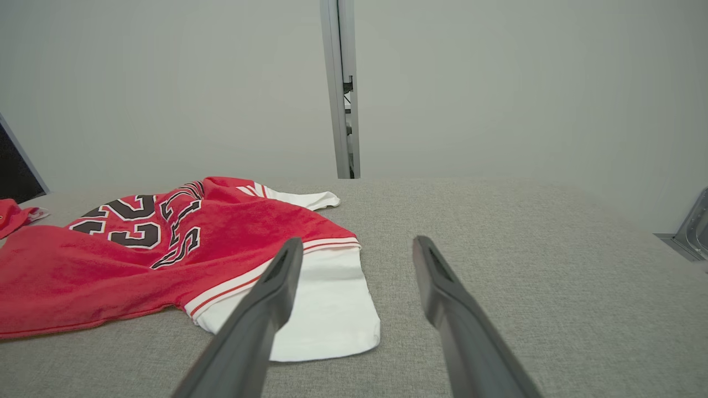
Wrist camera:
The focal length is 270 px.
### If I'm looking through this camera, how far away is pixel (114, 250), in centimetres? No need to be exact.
26 cm

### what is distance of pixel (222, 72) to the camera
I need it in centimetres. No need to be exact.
65 cm

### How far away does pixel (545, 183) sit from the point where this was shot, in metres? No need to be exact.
0.43 m

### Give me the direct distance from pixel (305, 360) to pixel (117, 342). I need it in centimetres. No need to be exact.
15 cm

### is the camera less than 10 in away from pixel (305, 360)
yep

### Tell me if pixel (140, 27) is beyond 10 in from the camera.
yep

